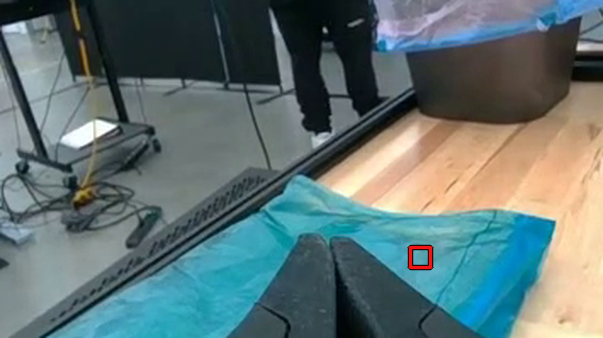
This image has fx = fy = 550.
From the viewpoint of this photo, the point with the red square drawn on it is 34.8 cm away.
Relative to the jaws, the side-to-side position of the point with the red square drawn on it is 7.3 cm to the right.
